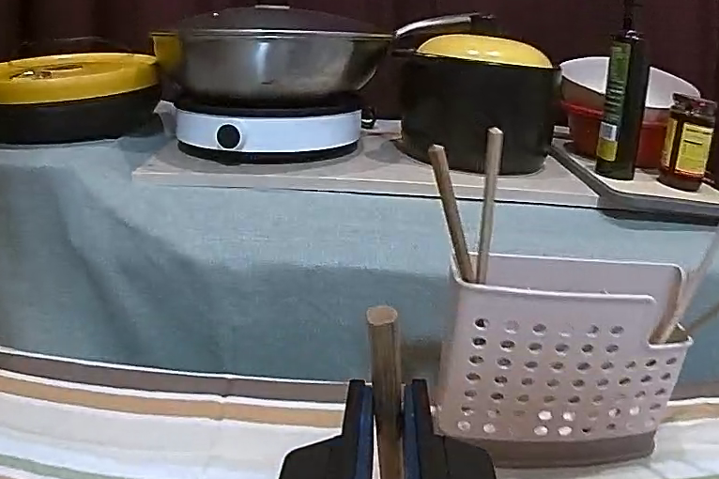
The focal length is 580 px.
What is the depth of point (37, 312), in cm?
59.2
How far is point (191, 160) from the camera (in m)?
0.692
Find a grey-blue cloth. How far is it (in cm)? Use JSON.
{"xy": [41, 249], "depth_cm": 58.0}
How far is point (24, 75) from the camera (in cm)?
60.1
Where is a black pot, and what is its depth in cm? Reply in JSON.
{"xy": [453, 100], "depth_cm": 70.6}
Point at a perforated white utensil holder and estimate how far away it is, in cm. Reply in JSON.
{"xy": [547, 355], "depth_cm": 37.7}
